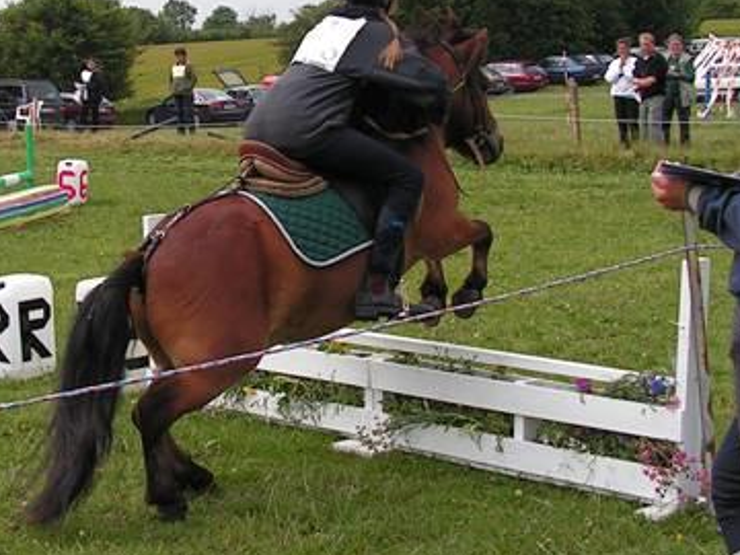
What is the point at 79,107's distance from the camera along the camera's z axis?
99.9 feet

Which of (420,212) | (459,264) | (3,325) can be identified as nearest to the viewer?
(420,212)

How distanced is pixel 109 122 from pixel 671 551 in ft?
82.4

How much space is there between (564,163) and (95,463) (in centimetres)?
1258

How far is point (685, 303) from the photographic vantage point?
5.05 m

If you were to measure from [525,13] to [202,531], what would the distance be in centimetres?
5180

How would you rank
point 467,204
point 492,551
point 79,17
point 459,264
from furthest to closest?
point 79,17, point 467,204, point 459,264, point 492,551

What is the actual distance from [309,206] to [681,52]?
13.4m

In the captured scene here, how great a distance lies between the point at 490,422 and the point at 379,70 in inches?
68.0

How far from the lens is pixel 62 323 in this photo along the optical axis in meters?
9.23

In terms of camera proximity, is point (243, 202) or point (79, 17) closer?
point (243, 202)

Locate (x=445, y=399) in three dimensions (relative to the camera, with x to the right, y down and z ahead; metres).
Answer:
(0.34, 0.56, 5.83)

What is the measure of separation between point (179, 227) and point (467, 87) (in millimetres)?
1920

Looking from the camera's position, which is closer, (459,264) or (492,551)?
(492,551)

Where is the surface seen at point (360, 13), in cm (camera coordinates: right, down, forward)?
(-4, -118, 540)

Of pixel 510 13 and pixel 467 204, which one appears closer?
pixel 467 204

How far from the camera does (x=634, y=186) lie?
15.0 metres

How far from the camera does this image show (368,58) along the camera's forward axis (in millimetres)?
5246

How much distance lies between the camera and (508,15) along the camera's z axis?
180ft

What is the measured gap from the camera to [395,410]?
237 inches

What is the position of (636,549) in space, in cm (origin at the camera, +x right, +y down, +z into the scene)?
(99, 101, 482)

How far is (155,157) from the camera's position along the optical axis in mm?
20011

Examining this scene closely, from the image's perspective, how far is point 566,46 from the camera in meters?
56.0
